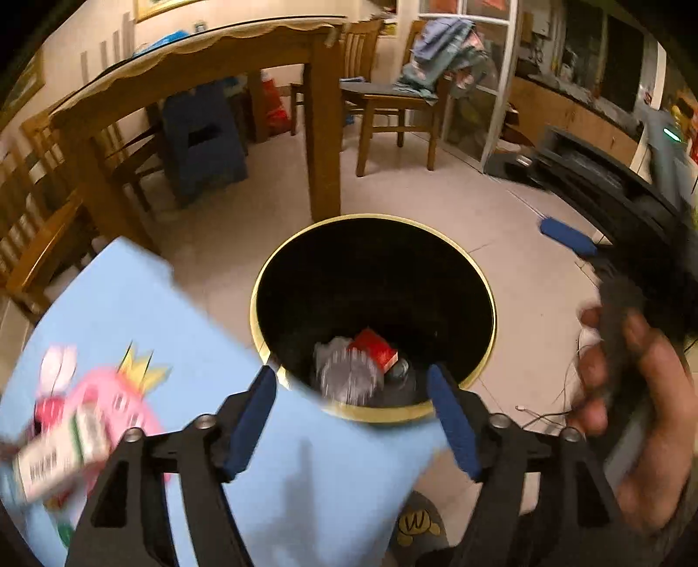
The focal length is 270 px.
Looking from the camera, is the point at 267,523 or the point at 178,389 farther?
the point at 178,389

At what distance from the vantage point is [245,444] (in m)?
0.07

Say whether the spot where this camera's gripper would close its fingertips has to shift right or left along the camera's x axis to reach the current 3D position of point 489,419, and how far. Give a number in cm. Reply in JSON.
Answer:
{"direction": "right", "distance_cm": 4.3}

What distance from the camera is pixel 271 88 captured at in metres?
1.43

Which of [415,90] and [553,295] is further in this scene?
[415,90]

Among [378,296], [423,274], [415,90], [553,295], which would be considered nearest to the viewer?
[423,274]

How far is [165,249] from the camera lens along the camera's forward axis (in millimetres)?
959

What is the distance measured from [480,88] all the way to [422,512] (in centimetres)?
191.2

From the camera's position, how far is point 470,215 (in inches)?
43.19

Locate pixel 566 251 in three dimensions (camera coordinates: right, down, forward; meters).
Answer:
(1.098, -0.259, 1.020)

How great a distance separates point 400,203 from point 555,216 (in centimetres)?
100.8

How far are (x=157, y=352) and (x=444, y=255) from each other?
0.32 m

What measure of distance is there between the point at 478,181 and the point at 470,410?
5.274ft

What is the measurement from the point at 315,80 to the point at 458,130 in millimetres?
1324

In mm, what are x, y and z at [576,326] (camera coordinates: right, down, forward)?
(864, 93, 758)

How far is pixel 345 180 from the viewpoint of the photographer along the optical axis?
1233mm

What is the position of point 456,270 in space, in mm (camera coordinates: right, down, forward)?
(125, -37, 300)

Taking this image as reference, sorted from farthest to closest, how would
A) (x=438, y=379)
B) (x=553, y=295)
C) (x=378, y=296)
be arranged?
(x=553, y=295) → (x=378, y=296) → (x=438, y=379)

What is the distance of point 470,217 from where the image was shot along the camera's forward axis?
1088 millimetres

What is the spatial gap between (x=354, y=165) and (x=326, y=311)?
1.22 metres

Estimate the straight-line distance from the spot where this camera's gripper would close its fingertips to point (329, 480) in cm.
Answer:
7.1

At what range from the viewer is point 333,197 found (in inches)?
35.79

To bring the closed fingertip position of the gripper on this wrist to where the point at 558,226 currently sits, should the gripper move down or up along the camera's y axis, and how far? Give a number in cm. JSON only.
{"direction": "up", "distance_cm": 10.1}

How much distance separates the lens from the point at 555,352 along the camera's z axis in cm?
69.7

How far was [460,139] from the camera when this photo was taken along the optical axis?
4.800 ft

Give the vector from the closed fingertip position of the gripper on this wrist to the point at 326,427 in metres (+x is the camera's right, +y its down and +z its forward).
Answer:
(-0.015, 0.043, 0.021)

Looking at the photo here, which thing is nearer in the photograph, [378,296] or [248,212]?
[378,296]
